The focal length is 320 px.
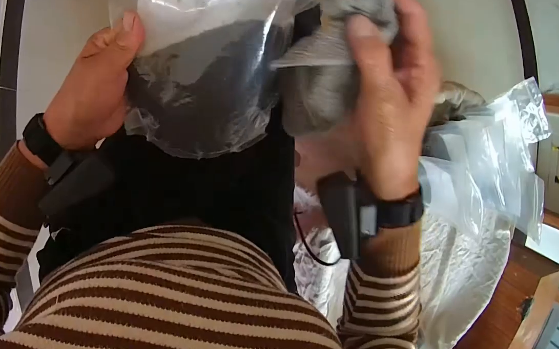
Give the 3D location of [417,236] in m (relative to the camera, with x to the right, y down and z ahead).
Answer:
(0.129, 0.052, 0.266)

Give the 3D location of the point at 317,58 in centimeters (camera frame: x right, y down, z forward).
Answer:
(3.0, -8.0, 21.1)

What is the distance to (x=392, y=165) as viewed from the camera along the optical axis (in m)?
0.231

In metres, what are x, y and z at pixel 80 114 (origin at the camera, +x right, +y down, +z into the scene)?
(-0.149, -0.050, 0.204)

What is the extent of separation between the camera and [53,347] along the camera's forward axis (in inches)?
4.89

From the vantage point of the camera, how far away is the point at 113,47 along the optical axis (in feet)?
0.672

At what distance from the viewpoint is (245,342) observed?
18.9 centimetres

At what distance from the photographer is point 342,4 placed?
0.186 meters

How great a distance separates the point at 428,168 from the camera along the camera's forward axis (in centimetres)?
57.1

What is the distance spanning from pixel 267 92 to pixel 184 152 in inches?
3.91

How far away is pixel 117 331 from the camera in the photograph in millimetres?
151

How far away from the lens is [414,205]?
0.248 m

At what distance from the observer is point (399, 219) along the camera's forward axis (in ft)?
0.817
